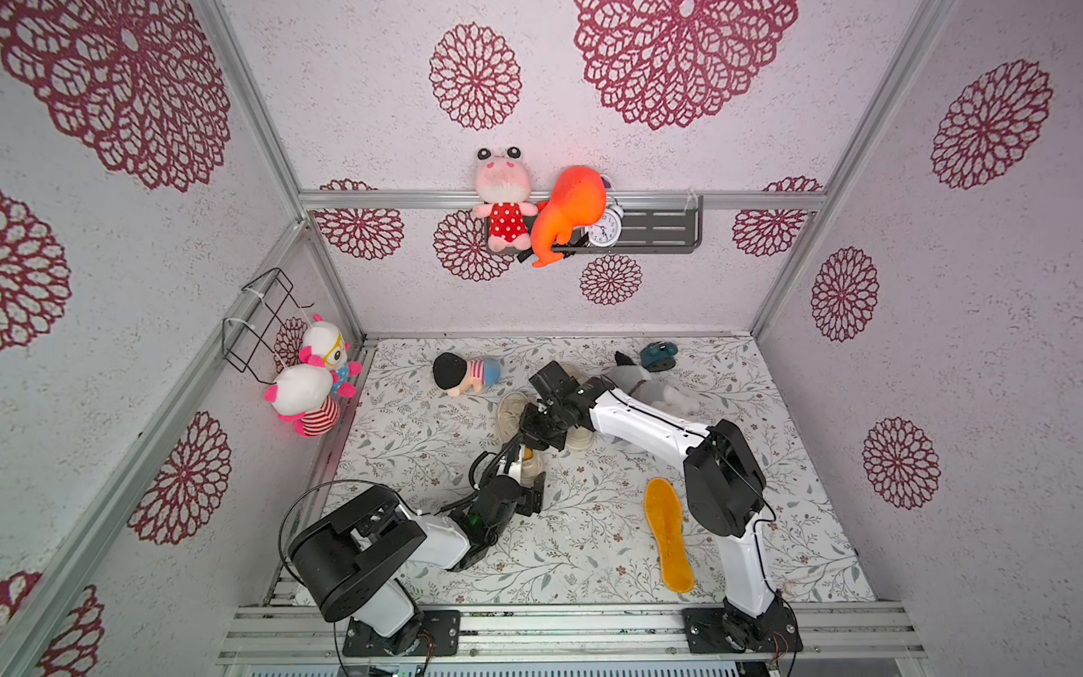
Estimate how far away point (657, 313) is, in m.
1.238
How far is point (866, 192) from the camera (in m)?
0.865
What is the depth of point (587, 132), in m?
0.857
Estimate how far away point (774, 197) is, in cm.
95.8
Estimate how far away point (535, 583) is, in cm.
81.4
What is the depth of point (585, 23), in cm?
72.2
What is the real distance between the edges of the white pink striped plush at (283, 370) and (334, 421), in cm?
15.7
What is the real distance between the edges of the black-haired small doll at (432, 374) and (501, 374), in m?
0.173
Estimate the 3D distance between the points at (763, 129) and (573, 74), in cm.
40.5
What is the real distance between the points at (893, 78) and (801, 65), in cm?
16.5
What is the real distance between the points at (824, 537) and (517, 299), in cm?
91.9
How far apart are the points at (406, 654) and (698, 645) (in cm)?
50.9
